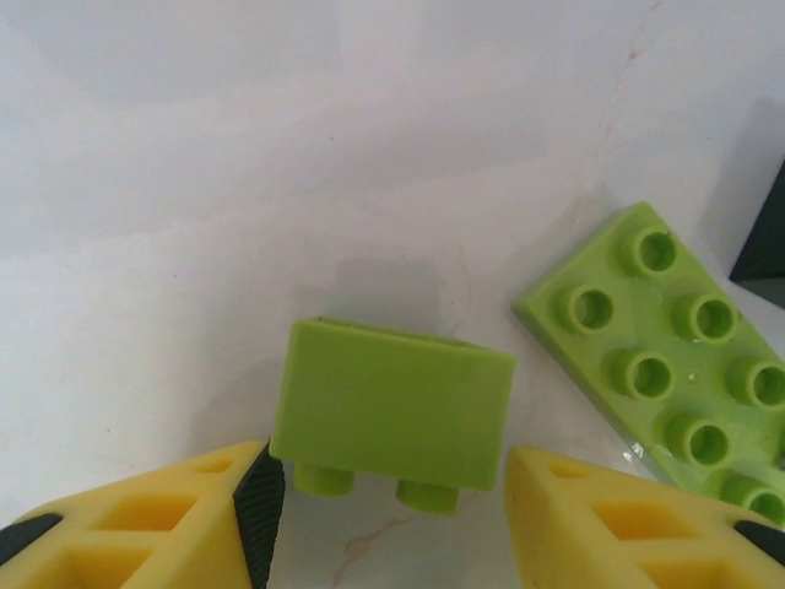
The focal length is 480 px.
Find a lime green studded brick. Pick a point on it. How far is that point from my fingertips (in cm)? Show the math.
Where the fingertips would meet: pixel (397, 467), depth: about 9.4 cm
Lime green studded brick: pixel (401, 405), depth: about 6.7 cm
Forward = object depth - fingertip depth = 6.7 - 9.4 = -2.7 cm
Right of the fingertips: about 0.0 cm
Down from the fingertips: about -1.8 cm
Distance = sqrt(forward^2 + right^2 + down^2) = sqrt((-2.7)^2 + 0.0^2 + (-1.8)^2) = 3.2 cm
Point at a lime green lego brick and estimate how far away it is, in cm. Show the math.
Location: (631, 313)
Edges: (622, 435), (750, 324)
Size in pixels = sqrt((750 - 622)^2 + (435 - 324)^2) = 169 px
Physical size: about 3.2 cm
Depth = focal length * physical size / size in pixels = 480 * 3.2 / 169 = 9.1 cm
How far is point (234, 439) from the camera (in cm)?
9.5
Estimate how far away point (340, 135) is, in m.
0.098
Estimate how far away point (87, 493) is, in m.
0.070
